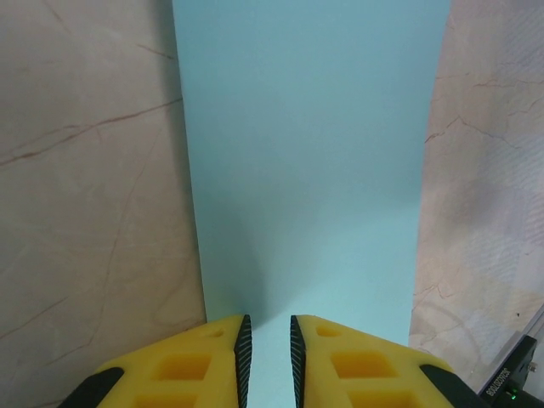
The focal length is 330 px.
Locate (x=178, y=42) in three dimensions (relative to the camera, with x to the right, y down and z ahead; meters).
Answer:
(-0.017, -0.031, 0.064)

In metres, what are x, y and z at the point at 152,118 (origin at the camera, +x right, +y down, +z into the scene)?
(-0.022, -0.017, 0.064)

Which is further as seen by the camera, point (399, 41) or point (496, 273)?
point (496, 273)

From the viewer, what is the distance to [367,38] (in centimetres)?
9.6

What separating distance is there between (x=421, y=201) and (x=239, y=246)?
0.091m

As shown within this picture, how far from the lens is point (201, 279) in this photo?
8.1 centimetres

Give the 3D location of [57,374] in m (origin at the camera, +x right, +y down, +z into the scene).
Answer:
(-0.042, 0.034, 0.065)

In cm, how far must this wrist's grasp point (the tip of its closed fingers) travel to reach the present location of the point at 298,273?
1.9

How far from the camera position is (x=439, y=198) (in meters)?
0.150

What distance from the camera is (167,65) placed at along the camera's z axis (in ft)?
0.209

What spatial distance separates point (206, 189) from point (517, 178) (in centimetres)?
22.4

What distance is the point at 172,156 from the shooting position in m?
0.069

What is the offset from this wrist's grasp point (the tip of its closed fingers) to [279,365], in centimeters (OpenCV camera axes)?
(0.3, 1.7, 1.4)

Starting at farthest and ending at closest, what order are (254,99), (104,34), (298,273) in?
(298,273), (254,99), (104,34)

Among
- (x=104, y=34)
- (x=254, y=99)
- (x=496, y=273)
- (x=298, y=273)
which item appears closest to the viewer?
(x=104, y=34)

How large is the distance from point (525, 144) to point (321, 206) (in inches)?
7.22

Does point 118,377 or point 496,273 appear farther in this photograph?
point 496,273

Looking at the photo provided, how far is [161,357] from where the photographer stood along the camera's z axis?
0.069 m

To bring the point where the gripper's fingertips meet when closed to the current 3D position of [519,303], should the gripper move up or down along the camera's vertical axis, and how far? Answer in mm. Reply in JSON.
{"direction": "down", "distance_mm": 57}

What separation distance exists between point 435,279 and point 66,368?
0.165 meters

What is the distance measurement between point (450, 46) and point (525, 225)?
200 millimetres

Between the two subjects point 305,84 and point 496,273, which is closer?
point 305,84

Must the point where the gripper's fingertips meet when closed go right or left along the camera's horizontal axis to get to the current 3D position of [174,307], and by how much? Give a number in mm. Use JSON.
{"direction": "left", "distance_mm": 23}

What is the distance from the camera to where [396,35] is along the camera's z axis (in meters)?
0.103

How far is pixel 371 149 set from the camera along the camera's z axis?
109mm

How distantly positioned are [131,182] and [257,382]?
74mm

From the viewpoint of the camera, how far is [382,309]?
0.139m
